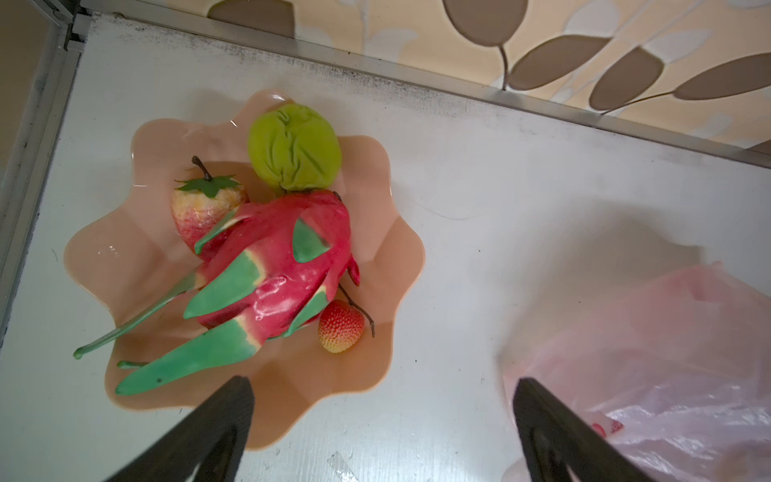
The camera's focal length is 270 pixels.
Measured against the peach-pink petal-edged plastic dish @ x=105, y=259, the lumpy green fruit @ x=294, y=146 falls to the right in the image.
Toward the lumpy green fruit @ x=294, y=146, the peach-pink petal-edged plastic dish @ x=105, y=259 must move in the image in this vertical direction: up.
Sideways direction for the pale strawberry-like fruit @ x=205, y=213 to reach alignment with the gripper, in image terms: right.
